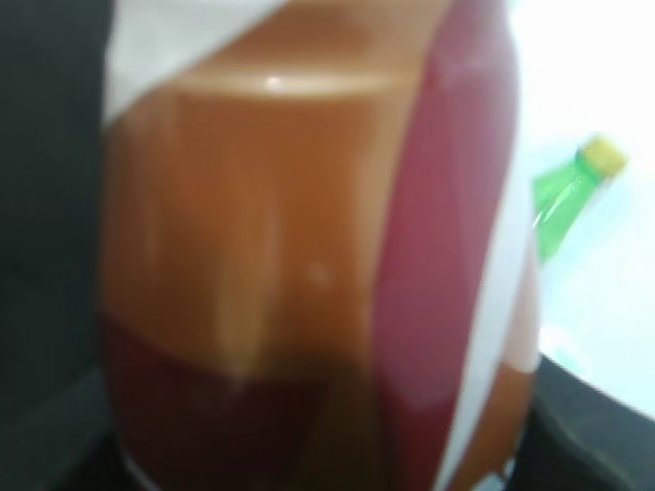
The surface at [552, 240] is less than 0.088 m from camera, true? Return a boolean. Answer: false
